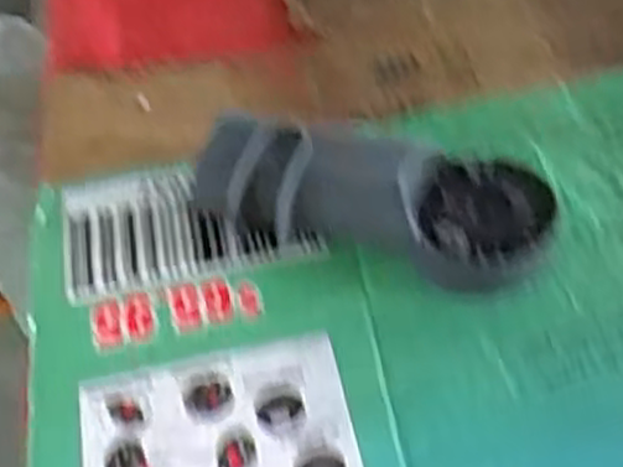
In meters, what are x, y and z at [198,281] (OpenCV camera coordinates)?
(-0.050, 0.021, 0.417)

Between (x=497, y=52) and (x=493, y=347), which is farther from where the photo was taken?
(x=497, y=52)

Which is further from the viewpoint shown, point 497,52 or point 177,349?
point 497,52

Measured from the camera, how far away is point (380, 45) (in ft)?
1.729

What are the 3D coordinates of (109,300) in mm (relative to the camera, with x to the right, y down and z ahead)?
(-88, 29, 414)

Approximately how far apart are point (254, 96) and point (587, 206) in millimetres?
190

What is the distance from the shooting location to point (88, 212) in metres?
0.451

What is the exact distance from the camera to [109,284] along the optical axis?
1.375 ft

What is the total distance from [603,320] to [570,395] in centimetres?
4.0

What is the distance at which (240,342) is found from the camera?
1.305 ft

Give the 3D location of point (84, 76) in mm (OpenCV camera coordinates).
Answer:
(-125, -88, 518)

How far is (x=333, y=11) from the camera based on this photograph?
54.8 centimetres

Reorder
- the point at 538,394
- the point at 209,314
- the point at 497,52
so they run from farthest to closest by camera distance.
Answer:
1. the point at 497,52
2. the point at 209,314
3. the point at 538,394

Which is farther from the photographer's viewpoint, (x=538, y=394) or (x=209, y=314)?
(x=209, y=314)

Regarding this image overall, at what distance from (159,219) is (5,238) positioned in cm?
79.2

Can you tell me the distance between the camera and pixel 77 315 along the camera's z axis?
0.415 m

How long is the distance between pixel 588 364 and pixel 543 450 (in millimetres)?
45

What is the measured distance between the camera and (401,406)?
0.362 meters

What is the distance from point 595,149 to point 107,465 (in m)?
0.271

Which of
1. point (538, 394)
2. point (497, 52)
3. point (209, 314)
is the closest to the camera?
point (538, 394)

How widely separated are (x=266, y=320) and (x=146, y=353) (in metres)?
0.053

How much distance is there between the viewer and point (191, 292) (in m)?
0.414

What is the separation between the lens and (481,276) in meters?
0.389
